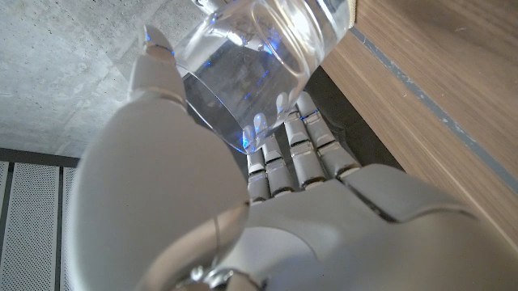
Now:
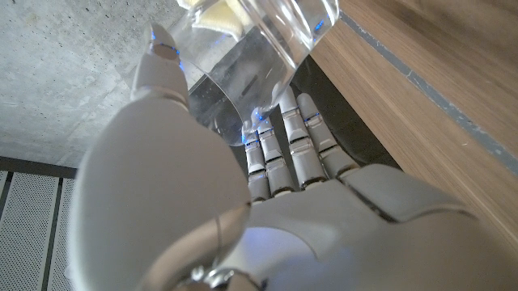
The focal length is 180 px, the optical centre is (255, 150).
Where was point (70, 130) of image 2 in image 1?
[66, 119]
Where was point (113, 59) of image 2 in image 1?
[104, 45]
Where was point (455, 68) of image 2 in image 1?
[389, 32]
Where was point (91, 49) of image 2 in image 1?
[80, 35]
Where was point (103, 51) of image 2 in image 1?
[93, 37]
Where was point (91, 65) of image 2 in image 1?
[82, 52]
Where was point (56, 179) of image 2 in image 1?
[56, 168]
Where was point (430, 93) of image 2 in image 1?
[379, 55]
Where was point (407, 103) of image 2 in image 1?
[367, 68]
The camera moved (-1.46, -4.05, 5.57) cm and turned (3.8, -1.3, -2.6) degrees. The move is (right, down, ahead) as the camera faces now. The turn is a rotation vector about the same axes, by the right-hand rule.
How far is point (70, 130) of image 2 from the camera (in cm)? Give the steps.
Match in image 1: (66, 119)
Lens distortion: small
Without the rotation = (66, 119) rotated by (-3.8, 1.3, 2.6) degrees = (78, 124)
Disparity in x = 78 − 70 = 8 px, too small to triangulate
Depth ≈ 102.8 cm
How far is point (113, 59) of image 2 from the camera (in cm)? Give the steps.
Match in image 1: (104, 45)
Lens distortion: small, but non-square pixels can throw off triangulation
Depth ≈ 83.4 cm
